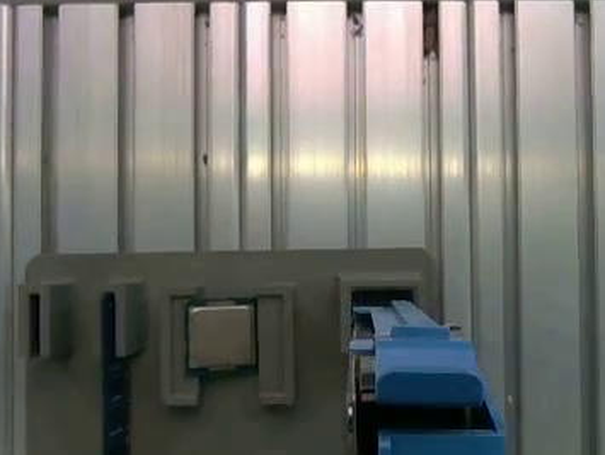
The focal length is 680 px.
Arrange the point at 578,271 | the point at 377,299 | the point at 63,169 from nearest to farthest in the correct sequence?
1. the point at 377,299
2. the point at 578,271
3. the point at 63,169

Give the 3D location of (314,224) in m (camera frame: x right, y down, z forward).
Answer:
(0.007, -0.002, 0.352)

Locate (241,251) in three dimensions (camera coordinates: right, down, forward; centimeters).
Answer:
(-3.0, 1.2, 34.7)

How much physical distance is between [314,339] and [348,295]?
1.50 inches

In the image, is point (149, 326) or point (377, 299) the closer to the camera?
point (377, 299)

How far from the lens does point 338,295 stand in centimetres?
34.0

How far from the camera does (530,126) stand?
0.346 m

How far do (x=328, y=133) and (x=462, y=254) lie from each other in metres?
0.094

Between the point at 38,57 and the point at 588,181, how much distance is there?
0.977 ft

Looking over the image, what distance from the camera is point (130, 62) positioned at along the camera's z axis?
369mm

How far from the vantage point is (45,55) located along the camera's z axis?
1.220ft

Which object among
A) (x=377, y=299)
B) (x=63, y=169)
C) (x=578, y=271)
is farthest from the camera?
(x=63, y=169)

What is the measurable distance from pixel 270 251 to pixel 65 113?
13.1 cm

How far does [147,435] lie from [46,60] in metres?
0.203

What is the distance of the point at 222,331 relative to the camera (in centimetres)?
33.6

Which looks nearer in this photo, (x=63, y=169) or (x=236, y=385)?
(x=236, y=385)

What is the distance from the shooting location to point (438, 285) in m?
0.347

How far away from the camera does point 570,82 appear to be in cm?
34.5

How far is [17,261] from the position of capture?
0.364 meters

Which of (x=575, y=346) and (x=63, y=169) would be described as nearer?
(x=575, y=346)

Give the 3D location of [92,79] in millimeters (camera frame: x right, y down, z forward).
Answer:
(-109, -78, 366)

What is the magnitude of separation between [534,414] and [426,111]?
168 mm

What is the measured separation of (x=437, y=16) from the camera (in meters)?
0.357
